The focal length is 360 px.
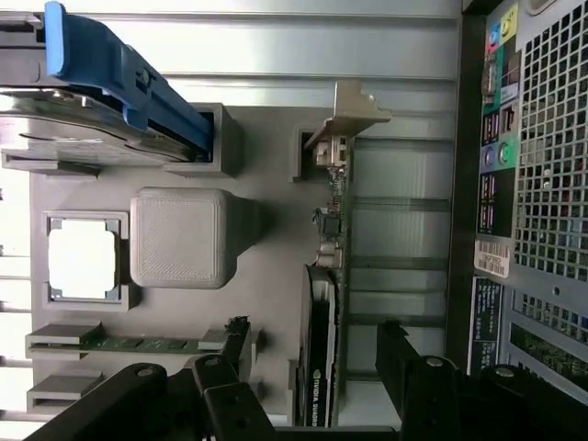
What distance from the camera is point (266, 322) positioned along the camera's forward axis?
0.243m

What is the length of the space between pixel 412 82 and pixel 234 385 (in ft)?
0.719

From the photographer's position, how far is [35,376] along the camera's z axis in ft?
0.817

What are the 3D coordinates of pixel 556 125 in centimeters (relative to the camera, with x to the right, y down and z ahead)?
(11.5, -4.4, 15.6)

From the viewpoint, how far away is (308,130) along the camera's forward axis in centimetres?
19.7

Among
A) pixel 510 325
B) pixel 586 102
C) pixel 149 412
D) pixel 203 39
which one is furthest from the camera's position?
pixel 203 39

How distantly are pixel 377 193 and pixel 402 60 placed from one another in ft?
0.290

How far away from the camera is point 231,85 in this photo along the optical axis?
24.1cm

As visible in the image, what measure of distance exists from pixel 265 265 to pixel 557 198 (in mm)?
163

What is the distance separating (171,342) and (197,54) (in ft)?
0.630

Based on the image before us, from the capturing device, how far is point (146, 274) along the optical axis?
0.332ft

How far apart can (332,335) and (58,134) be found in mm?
137

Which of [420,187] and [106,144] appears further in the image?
[420,187]

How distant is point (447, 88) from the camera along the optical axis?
0.234 metres

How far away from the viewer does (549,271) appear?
158 millimetres

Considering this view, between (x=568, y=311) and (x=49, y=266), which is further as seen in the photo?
(x=49, y=266)

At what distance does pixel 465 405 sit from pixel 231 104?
21.6 cm

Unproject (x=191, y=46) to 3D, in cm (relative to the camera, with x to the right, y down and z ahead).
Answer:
(-6.8, -12.0, 24.1)

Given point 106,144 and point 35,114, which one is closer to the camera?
point 35,114

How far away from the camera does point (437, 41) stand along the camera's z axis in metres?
0.233

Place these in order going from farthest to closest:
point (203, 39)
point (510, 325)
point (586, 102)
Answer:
point (203, 39) > point (510, 325) > point (586, 102)

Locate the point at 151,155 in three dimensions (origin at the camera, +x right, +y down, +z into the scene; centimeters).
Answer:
(-6.9, -3.4, 17.5)

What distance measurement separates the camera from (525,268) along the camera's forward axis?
6.85 inches
